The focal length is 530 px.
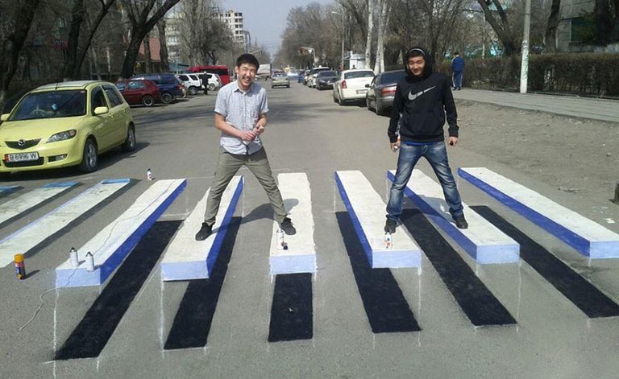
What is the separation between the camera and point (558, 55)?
71.9 ft

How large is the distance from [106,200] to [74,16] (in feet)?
59.2

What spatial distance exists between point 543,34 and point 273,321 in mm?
58348

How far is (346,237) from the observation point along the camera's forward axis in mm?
5680

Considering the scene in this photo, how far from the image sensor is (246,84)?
5098 mm

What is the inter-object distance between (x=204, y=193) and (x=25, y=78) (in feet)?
110

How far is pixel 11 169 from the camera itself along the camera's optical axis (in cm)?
917

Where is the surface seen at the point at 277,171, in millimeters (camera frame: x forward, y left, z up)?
(9422, 567, 316)

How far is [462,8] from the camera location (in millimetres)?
43250

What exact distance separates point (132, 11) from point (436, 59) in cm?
2493

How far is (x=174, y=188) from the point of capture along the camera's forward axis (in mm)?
8102

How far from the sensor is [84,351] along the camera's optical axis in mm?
3541

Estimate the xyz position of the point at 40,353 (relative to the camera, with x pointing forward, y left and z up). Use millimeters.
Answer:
(3533, 1796, -1098)

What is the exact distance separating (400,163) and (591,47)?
3163 centimetres

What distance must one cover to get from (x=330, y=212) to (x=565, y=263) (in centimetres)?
283

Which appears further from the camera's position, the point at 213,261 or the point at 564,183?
the point at 564,183

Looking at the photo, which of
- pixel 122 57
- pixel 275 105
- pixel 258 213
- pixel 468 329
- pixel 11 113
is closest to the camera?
pixel 468 329

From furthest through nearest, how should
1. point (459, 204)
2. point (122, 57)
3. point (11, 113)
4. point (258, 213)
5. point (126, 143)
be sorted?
point (122, 57), point (126, 143), point (11, 113), point (258, 213), point (459, 204)

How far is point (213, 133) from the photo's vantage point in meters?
15.9

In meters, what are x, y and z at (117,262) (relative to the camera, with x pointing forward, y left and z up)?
(5.05, 1.84, -0.70)

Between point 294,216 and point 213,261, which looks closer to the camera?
point 213,261

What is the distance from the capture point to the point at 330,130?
51.1 ft

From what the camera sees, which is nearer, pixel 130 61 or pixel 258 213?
pixel 258 213
